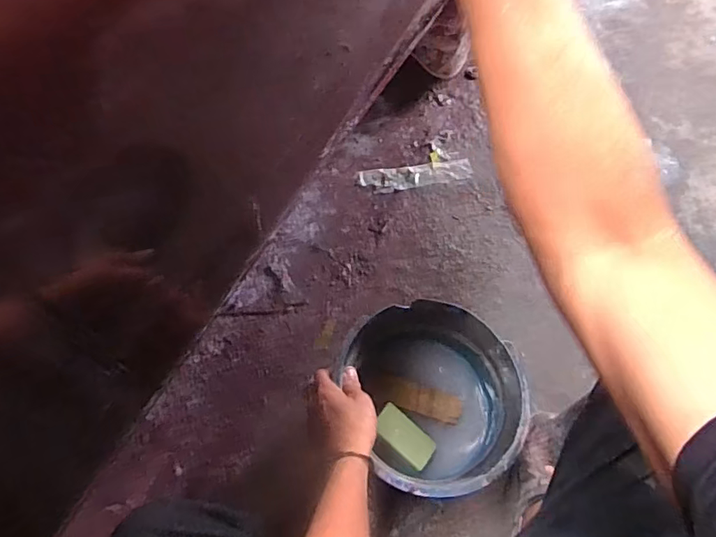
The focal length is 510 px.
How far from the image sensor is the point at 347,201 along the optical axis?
43.04 inches

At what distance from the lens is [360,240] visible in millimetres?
1052

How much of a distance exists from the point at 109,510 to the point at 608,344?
82.0 centimetres

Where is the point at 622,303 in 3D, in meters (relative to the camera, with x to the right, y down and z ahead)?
(0.141, 0.018, 0.273)

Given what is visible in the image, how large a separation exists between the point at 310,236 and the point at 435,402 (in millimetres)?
434

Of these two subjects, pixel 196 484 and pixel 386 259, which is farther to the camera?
pixel 386 259

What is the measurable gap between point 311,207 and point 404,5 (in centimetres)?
55.6

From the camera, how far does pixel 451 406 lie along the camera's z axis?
0.790m

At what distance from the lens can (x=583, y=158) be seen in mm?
286

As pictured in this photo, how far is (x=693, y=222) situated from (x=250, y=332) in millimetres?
926

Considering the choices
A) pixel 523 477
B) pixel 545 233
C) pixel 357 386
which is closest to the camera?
pixel 545 233

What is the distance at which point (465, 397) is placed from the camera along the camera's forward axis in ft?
2.651

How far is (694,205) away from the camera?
107.3 centimetres

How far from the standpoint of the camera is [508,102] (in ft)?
0.993

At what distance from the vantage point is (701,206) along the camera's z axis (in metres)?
1.073

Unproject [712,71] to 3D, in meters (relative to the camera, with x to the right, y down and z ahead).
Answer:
(0.840, -0.467, 1.217)

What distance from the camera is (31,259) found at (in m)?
0.442

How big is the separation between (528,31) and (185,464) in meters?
0.825

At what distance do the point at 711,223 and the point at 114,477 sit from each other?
1.221 meters

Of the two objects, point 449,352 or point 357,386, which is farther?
point 449,352

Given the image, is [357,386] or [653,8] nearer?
[357,386]

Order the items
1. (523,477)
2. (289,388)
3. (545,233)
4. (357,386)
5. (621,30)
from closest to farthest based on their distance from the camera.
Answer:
(545,233), (357,386), (523,477), (289,388), (621,30)

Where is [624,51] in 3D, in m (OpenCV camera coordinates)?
(0.646, -0.526, 1.245)
